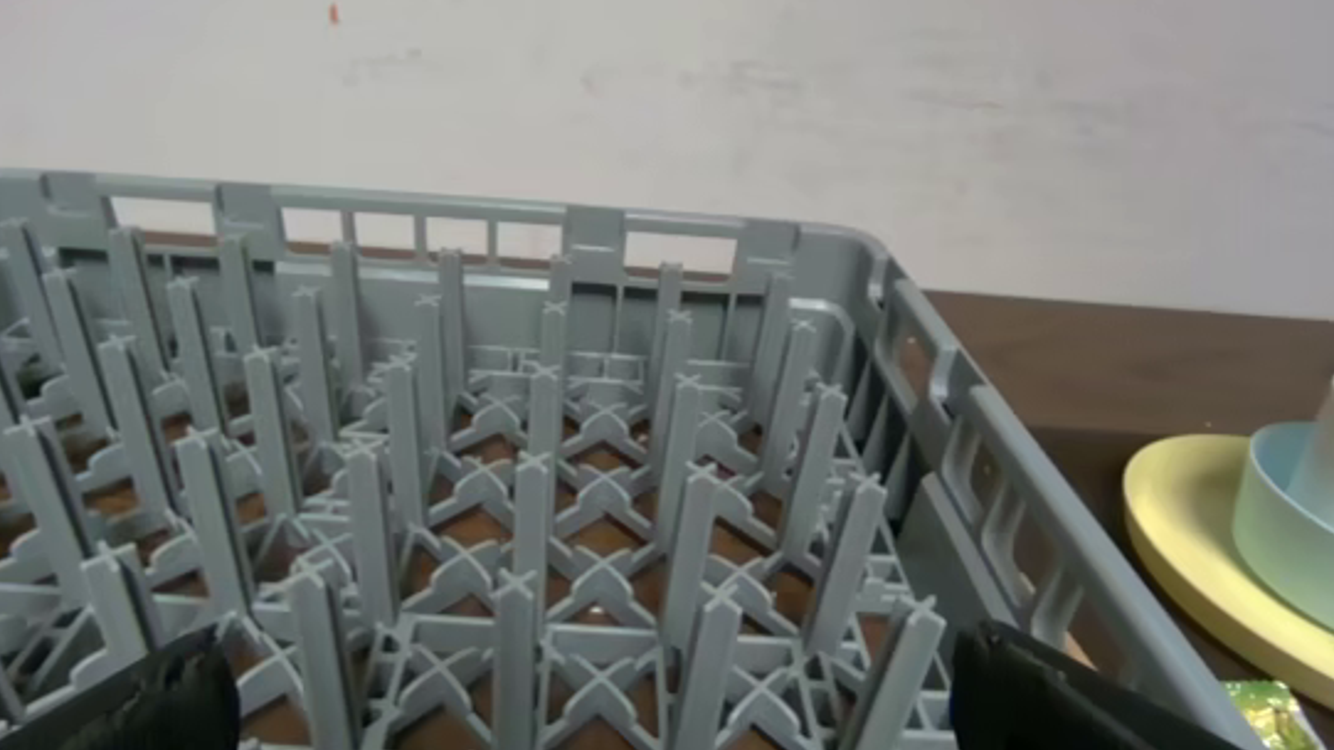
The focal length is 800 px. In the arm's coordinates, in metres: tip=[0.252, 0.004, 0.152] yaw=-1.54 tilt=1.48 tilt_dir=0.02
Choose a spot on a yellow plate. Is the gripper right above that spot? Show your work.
Yellow plate: pixel (1184, 469)
Spot straight below the gripper: below the picture
Offset right in the picture ≈ 0.312 m
Offset up in the picture ≈ 0.253 m
Picture right, in the arm's axes = (cos(yaw), sin(yaw)) = (cos(-1.54), sin(-1.54)) = (0.031, -1.000)
Picture up, in the arm's axes = (-sin(yaw), cos(yaw)) = (1.000, 0.031)
Move = offset right · picture right + offset up · picture up = 0.312 · (0.031, -1.000) + 0.253 · (1.000, 0.031) = (0.263, -0.304) m
Goal = tip + move = (0.252, 0.004) + (0.263, -0.304) = (0.515, -0.300) m
Distance to move = √(0.263² + (-0.304)²) = 0.402 m
Lined up (within 0.02 m)? 0.402 ≥ 0.02, so no
